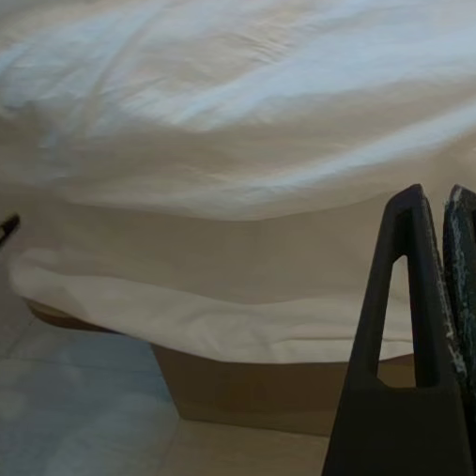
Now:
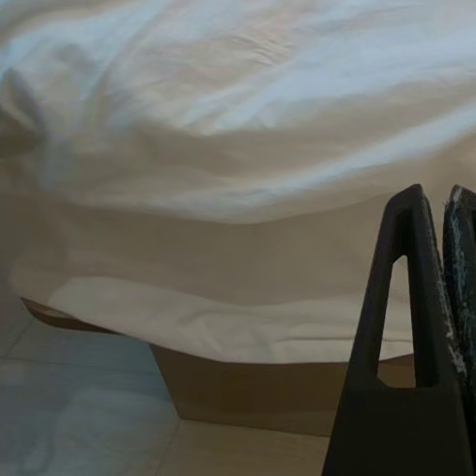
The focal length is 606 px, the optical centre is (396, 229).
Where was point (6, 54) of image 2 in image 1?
[0, 48]
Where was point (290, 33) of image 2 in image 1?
[290, 32]
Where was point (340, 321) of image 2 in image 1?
[340, 321]
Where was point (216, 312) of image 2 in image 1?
[216, 311]
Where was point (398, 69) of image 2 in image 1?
[398, 67]
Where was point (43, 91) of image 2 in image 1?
[43, 90]
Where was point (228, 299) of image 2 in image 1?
[228, 299]
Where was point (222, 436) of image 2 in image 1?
[223, 436]
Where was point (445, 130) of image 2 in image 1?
[445, 129]
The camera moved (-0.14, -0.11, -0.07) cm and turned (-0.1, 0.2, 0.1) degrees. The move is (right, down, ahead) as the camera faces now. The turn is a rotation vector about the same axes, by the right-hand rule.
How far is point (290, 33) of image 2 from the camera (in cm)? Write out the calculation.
Match in image 1: (290, 32)
Lens distortion: small
With the camera's turn undone = (290, 32) rotated by (0.1, -0.2, -0.1) degrees = (287, 31)
Disparity in x = 287 - 290 = -3 px, too small to triangulate
Estimated depth ≈ 36.7 cm
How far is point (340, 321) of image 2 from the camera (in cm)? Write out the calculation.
Match in image 1: (340, 321)
Lens distortion: small
With the camera's turn undone = (340, 321) rotated by (0.1, -0.2, -0.1) degrees = (338, 320)
Disparity in x = 338 - 340 = -2 px, too small to triangulate
Estimated depth ≈ 52.0 cm
